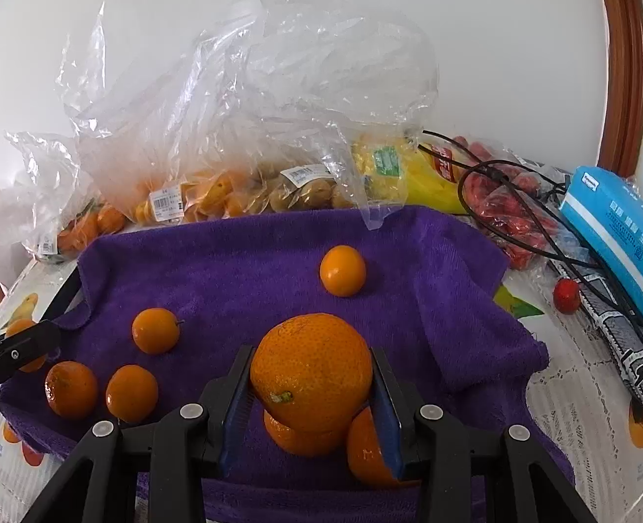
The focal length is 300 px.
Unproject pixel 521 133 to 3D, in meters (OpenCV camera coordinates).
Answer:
(0.293, -0.190, 0.344)

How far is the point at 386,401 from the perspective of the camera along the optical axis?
0.082 m

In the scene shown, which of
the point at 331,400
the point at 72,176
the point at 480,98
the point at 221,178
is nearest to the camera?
the point at 331,400

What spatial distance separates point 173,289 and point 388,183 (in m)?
0.209

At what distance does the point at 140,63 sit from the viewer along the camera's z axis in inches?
6.76

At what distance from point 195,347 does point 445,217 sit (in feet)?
0.674

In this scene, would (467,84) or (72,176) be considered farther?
(467,84)

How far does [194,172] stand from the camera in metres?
0.284

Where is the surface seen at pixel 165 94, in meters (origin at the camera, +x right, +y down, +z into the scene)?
(-0.126, -0.139, 0.198)

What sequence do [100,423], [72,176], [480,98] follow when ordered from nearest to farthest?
[100,423] → [72,176] → [480,98]

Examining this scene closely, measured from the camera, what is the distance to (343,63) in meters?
0.198

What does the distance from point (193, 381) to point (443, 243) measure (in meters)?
0.187

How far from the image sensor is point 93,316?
8.43 inches

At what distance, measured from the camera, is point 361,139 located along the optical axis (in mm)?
240

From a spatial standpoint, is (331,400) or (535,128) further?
(535,128)

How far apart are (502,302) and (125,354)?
0.282 m

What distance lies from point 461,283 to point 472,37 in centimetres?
33.6

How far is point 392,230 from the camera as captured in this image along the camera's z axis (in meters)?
0.237

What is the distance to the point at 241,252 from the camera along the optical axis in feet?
0.842

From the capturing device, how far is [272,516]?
0.088 m

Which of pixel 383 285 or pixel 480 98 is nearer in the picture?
pixel 383 285

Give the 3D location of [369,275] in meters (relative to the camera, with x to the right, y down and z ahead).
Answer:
(0.036, 0.011, 0.225)

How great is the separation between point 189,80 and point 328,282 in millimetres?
192
